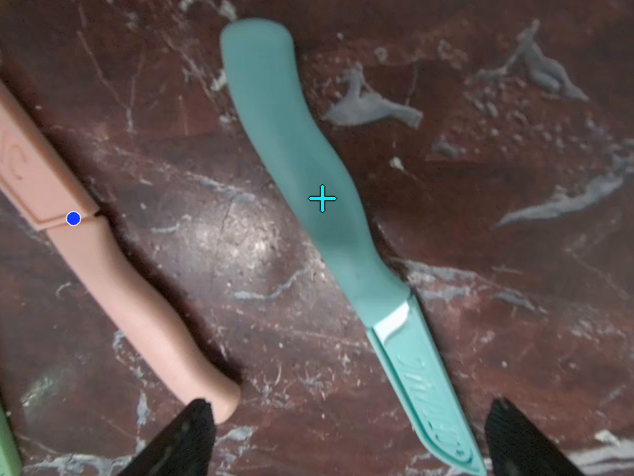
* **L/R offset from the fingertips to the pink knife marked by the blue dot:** 86 millimetres to the left
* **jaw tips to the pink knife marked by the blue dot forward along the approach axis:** 31 millimetres
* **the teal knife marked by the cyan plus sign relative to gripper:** 8 millimetres to the left, then 51 millimetres up, then 25 millimetres forward
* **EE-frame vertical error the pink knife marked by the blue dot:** 42 millimetres up
